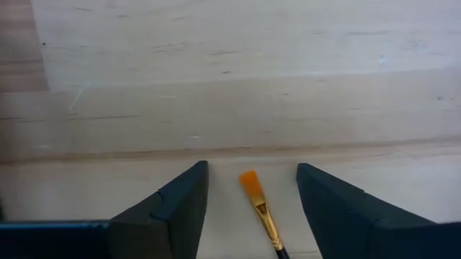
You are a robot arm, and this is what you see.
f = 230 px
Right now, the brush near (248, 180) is 0.5 inches from the gripper tips.
